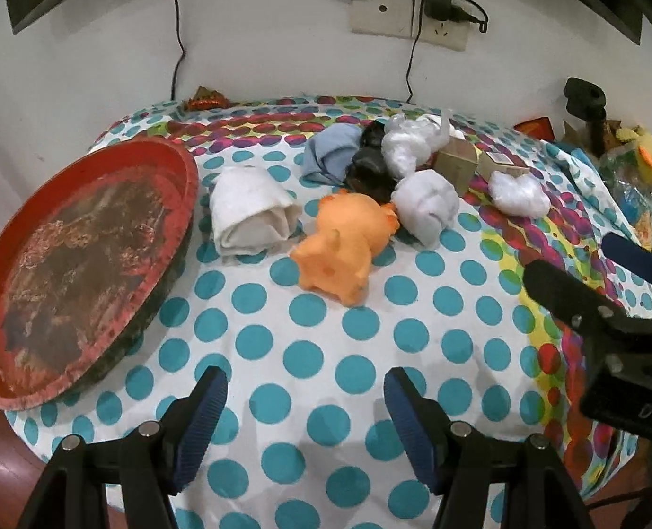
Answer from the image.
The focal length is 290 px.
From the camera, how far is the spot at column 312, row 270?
18.0 centimetres
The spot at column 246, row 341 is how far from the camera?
17.3 centimetres
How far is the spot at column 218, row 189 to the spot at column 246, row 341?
10.9 centimetres
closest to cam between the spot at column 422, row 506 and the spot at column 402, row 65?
The spot at column 422, row 506
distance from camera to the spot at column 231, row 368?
16.2 centimetres
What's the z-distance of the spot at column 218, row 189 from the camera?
19.5 centimetres
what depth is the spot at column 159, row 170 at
28.4 centimetres
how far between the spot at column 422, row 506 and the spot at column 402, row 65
49.8 centimetres
